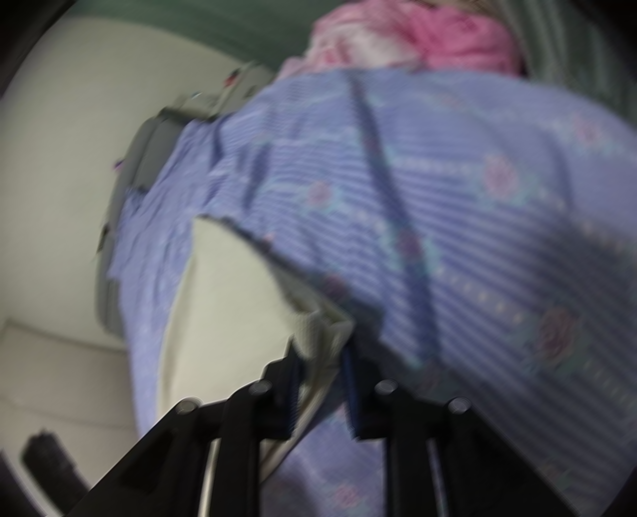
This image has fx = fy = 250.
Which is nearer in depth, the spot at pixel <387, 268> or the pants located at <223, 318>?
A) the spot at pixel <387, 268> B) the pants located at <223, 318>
A) the spot at pixel <387, 268>
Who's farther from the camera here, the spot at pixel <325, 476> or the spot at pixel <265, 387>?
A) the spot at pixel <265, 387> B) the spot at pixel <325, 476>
B) the spot at pixel <325, 476>
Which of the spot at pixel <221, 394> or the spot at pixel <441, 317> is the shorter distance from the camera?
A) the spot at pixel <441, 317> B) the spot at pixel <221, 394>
A) the spot at pixel <441, 317>
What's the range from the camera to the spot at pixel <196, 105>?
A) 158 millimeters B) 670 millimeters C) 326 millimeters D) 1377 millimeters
D) 1377 millimeters
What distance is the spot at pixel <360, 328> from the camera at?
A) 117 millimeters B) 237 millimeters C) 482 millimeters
A) 117 millimeters
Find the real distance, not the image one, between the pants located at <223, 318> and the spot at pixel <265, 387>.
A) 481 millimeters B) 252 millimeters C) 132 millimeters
C) 132 millimeters
